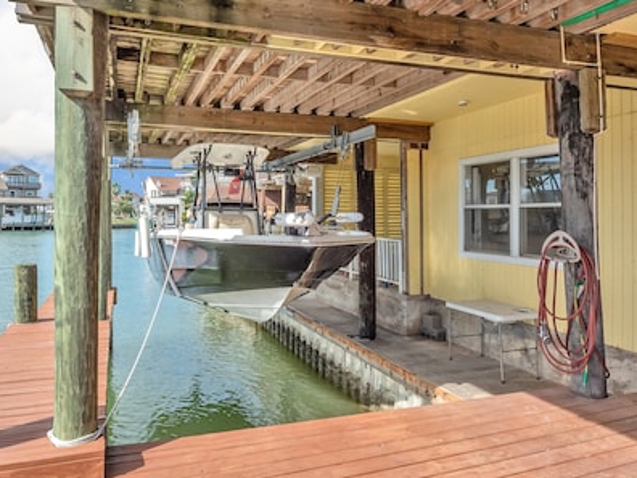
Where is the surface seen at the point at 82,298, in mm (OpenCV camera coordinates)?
(-1294, 325, 2716)

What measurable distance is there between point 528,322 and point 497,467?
3437mm

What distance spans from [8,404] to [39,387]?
0.45 m

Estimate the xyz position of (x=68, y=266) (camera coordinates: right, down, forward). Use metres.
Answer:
(-1.36, 0.15, 2.67)

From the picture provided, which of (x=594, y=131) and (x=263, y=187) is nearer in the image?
(x=594, y=131)

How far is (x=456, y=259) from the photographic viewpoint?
741 cm

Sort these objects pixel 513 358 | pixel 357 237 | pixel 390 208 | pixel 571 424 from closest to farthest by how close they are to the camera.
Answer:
1. pixel 571 424
2. pixel 357 237
3. pixel 513 358
4. pixel 390 208

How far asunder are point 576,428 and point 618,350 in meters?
1.94

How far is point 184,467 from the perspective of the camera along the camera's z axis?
2.83 m

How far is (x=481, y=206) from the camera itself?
276 inches

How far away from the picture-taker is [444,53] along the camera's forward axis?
11.7 ft

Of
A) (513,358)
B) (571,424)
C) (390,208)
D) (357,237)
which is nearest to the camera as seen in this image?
(571,424)

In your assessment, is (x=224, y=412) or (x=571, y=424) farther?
(x=224, y=412)

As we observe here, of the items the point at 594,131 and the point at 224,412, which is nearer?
the point at 594,131

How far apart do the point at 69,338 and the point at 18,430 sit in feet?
2.60

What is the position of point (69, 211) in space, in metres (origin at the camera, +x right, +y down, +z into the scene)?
(-1.34, -0.15, 2.64)

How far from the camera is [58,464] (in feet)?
8.39

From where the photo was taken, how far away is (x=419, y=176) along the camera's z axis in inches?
318

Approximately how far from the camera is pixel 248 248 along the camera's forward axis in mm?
4423

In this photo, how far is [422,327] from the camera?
25.4 ft

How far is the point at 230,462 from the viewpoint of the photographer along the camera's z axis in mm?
2898

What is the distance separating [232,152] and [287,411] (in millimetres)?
3495

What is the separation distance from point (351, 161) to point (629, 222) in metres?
6.12
